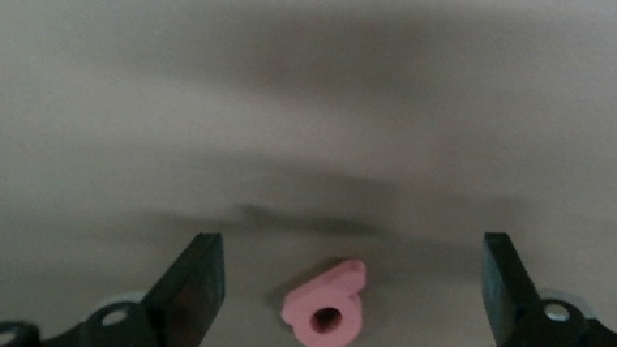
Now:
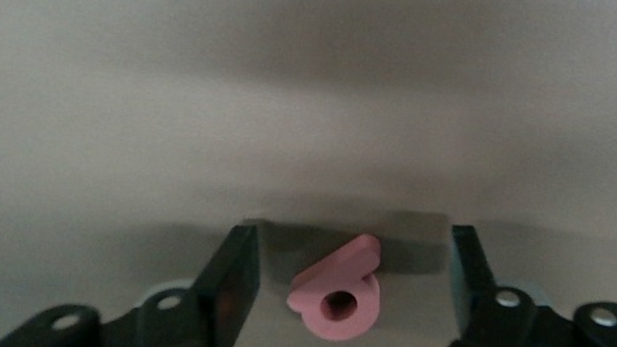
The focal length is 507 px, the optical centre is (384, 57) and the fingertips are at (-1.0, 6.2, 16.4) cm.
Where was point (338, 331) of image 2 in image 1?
[325, 343]
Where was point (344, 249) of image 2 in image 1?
[333, 270]
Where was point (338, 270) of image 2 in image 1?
[326, 288]
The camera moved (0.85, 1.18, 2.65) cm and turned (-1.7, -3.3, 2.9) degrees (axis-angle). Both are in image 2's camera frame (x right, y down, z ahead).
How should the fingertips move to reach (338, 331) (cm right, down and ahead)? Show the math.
Match in image 1: (325, 343)
Lens distortion: small
Without the rotation = (325, 343) rotated by (1.7, 3.3, -2.9) degrees = (369, 324)
Shift in x = 369 - 338 = 31 px
Pixels from centre = 369 - 384 = -15 px
Depth = (focal length * move right - pixels from centre * move ahead) / shift = (507 * 0.85 - (-15) * 2.65) / 31 = (430.95 - (-39.75)) / 31 = 470.7 / 31 = 15.2 cm
Right of the camera = (x - centre x) * depth / focal length = (338 - 384) * 15.2 / 507 = -1.4 cm
Down from the camera = (y - centre y) * depth / focal length = (331 - 57) * 15.2 / 507 = 8.2 cm
Offset = (right, down, depth) - fingertips = (-1.4, 8.2, 15.2) - (-1.0, 6.2, 16.4) = (-0.4, 2.0, -1.2) cm
Between the fingers? no
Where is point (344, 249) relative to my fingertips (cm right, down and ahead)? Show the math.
Match in image 1: (333, 270)
Lens distortion: small
Without the rotation = (333, 270) rotated by (1.7, 3.3, -2.9) degrees = (373, 253)
Shift in x = 373 - 344 = 29 px
Pixels from centre = 373 - 384 = -11 px
Depth = (focal length * move right - pixels from centre * move ahead) / shift = (507 * 0.85 - (-11) * 2.65) / 29 = (430.95 - (-29.15)) / 29 = 460.1 / 29 = 15.9 cm
Right of the camera = (x - centre x) * depth / focal length = (344 - 384) * 15.9 / 507 = -1.3 cm
Down from the camera = (y - centre y) * depth / focal length = (249 - 57) * 15.9 / 507 = 6.0 cm
Offset = (right, down, depth) - fingertips = (-1.3, 6.0, 15.9) - (-1.0, 6.2, 16.4) = (-0.3, -0.2, -0.5) cm
Between the fingers? yes
